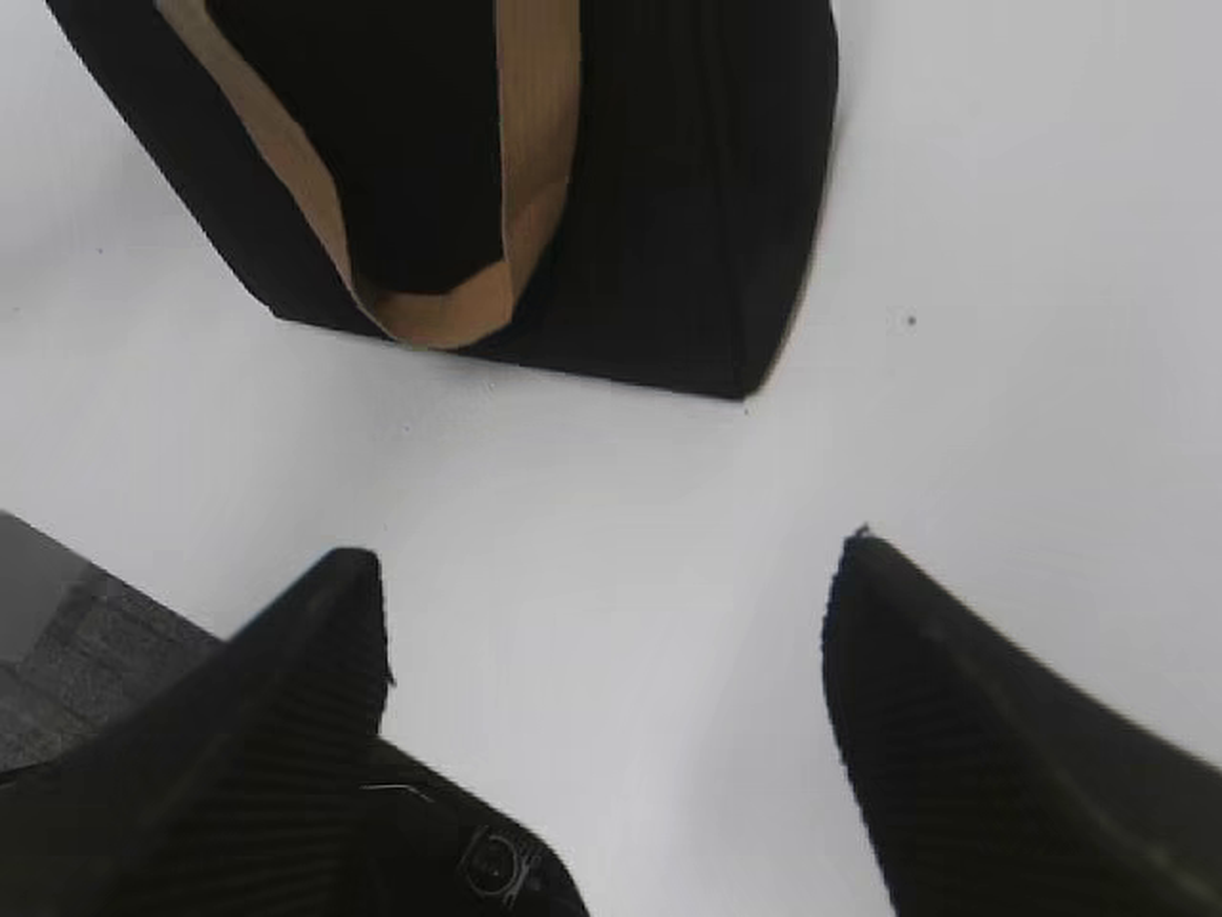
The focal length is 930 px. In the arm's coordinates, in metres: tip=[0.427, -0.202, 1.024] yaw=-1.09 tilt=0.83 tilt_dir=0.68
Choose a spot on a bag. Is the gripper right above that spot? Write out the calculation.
Bag: pixel (650, 191)
Where the gripper would land: (737, 735)
Error right in the picture ~ -0.009 m
Error up in the picture ~ 0.158 m
Picture right, in the arm's axes = (cos(yaw), sin(yaw)) = (cos(-1.09), sin(-1.09)) = (0.462, -0.887)
Picture up, in the arm's axes = (-sin(yaw), cos(yaw)) = (0.887, 0.462)
Move = error right * picture right + error up * picture up = -0.009 * (0.462, -0.887) + 0.158 * (0.887, 0.462) = (0.136, 0.081) m
Goal = tip + move = (0.427, -0.202) + (0.136, 0.081) = (0.563, -0.121) m
Length of the move = sqrt(0.136**2 + 0.081**2) = 0.158 m
Lined up (within 0.02 m)? 0.158 >= 0.02, so no
